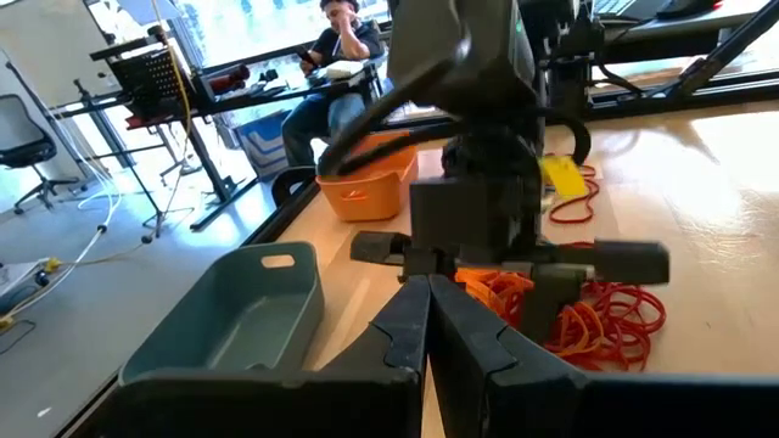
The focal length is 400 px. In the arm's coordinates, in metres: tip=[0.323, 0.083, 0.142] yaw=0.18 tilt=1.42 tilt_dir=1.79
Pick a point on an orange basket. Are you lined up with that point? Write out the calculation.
Orange basket: pixel (366, 195)
Where the gripper would land if lowered vertically: below the image
Offset right in the image ≈ -0.068 m
Offset up in the image ≈ 0.328 m
Image right, in the arm's axes = (cos(yaw), sin(yaw)) = (cos(0.18), sin(0.18)) = (0.984, 0.179)
Image up, in the arm's axes = (-sin(yaw), cos(yaw)) = (-0.179, 0.984)
Move = offset right · image right + offset up · image up = -0.068 · (0.984, 0.179) + 0.328 · (-0.179, 0.984) = (-0.126, 0.311) m
Target = tip + move = (0.323, 0.083) + (-0.126, 0.311) = (0.197, 0.394) m
Distance to move = √((-0.126)² + 0.311²) = 0.336 m
Lined up (within 0.02 m)? 0.336 ≥ 0.02, so no
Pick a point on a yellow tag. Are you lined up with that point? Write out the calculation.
Yellow tag: pixel (558, 166)
Where the gripper would land if lowered vertically: below the image
Offset right in the image ≈ 0.076 m
Offset up in the image ≈ 0.117 m
Image right, in the arm's axes = (cos(yaw), sin(yaw)) = (cos(0.18), sin(0.18)) = (0.984, 0.179)
Image up, in the arm's axes = (-sin(yaw), cos(yaw)) = (-0.179, 0.984)
Move = offset right · image right + offset up · image up = 0.076 · (0.984, 0.179) + 0.117 · (-0.179, 0.984) = (0.054, 0.129) m
Target = tip + move = (0.323, 0.083) + (0.054, 0.129) = (0.377, 0.212) m
Distance to move = √(0.054² + 0.129²) = 0.140 m
Lined up (within 0.02 m)? 0.140 ≥ 0.02, so no
